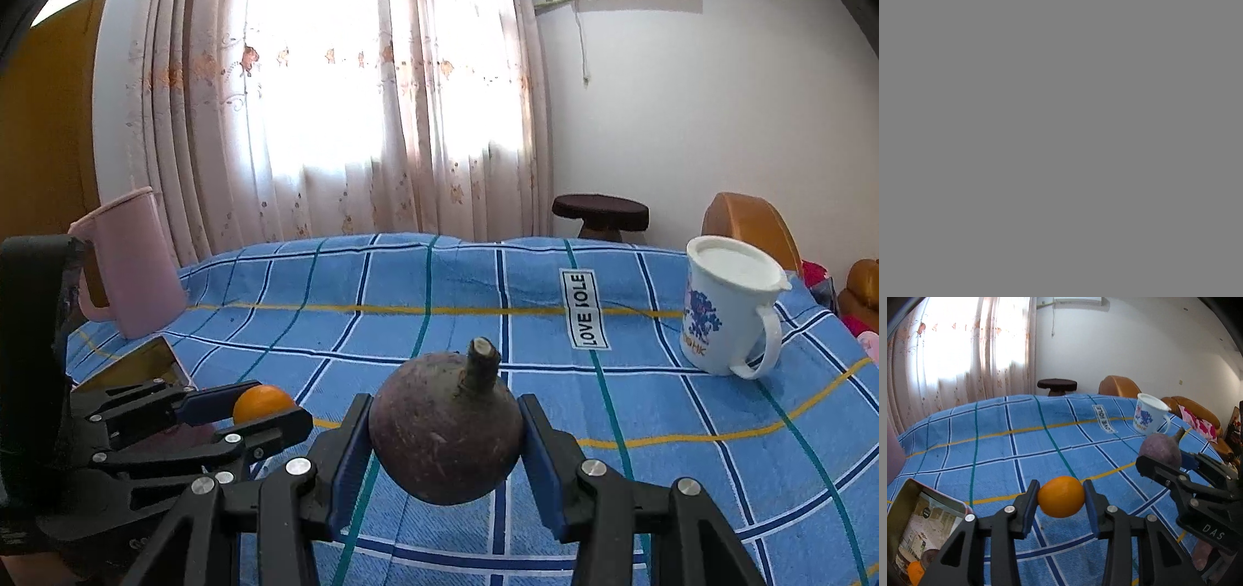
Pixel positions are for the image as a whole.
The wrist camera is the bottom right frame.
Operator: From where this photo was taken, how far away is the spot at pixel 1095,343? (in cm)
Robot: About 170.2 cm.
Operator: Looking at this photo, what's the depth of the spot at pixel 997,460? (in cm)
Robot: I'd say 21.4 cm.
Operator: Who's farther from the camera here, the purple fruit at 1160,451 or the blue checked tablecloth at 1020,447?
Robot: The farther one is the blue checked tablecloth.
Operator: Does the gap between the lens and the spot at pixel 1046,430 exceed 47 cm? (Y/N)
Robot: N
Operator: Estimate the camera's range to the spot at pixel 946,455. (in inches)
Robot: Close to 8.3 in.
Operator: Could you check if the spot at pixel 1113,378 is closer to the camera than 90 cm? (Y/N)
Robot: N
